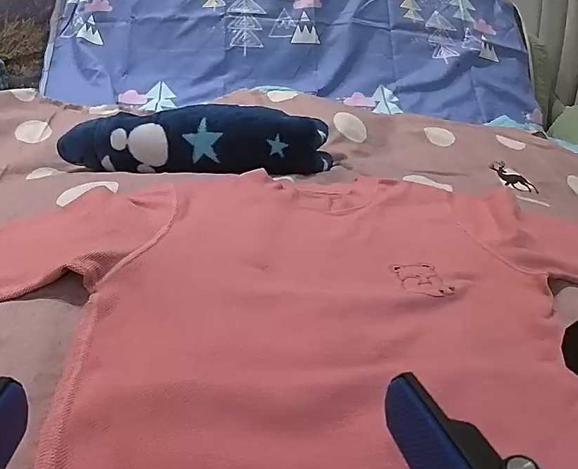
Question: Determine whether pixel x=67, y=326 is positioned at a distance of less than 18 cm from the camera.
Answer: nope

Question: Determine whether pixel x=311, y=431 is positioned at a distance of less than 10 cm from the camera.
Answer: nope

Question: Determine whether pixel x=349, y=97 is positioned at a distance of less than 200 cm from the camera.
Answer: yep

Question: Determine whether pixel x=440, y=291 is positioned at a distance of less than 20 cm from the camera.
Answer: nope

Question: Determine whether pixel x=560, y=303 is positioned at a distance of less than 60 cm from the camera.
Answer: yep

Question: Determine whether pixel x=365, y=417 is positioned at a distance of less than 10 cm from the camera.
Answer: nope

